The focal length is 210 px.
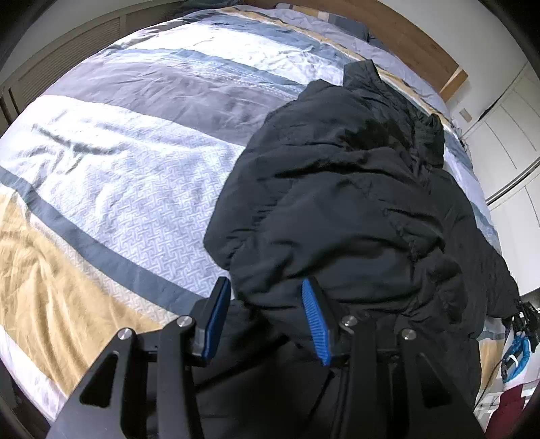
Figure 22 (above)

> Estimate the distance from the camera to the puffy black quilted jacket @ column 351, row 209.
0.129 meters.
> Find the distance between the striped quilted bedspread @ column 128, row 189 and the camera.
0.173 meters.
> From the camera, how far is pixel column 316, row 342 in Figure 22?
0.078 meters.
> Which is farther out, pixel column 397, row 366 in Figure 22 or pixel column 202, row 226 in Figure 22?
Pixel column 202, row 226 in Figure 22.
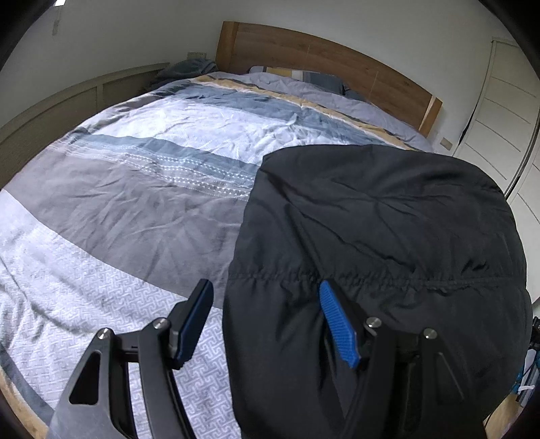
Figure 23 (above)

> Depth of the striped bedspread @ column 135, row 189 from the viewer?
0.235 meters.
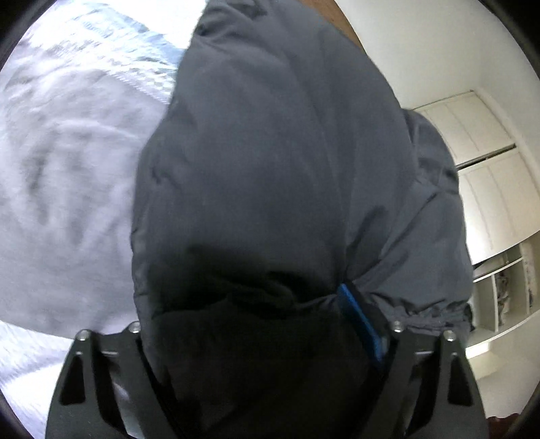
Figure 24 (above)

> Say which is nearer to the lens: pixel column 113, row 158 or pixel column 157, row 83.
Pixel column 113, row 158.
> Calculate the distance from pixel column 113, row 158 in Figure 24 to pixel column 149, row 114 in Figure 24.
0.039 meters.
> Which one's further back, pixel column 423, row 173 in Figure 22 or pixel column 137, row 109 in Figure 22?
Pixel column 423, row 173 in Figure 22.
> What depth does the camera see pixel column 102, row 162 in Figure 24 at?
0.065 meters.
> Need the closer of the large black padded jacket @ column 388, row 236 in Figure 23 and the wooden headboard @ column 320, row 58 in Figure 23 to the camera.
The large black padded jacket.
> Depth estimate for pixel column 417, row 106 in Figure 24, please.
1.425 meters.
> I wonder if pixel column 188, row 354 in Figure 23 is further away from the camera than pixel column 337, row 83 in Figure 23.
No.
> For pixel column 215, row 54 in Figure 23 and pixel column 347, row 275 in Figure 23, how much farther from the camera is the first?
1.001 meters.
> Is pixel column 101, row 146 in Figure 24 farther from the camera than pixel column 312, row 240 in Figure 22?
No.
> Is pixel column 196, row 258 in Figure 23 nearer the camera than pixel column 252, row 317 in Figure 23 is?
No.
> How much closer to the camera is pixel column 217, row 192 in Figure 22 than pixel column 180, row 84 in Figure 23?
0.503 meters.
